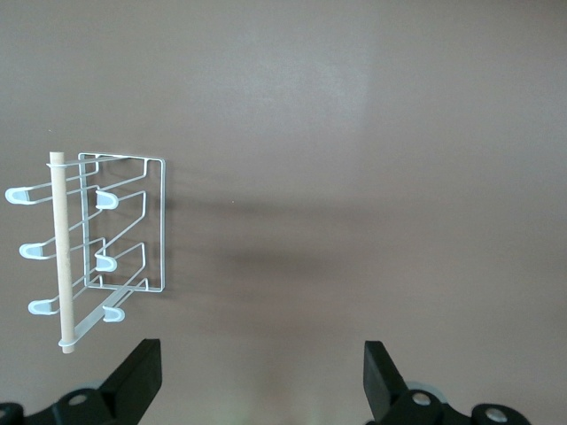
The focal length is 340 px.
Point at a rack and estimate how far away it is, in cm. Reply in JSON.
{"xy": [103, 261], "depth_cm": 41.8}
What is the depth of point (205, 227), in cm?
57.1
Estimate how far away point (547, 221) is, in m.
0.573
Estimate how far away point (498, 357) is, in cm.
63.5
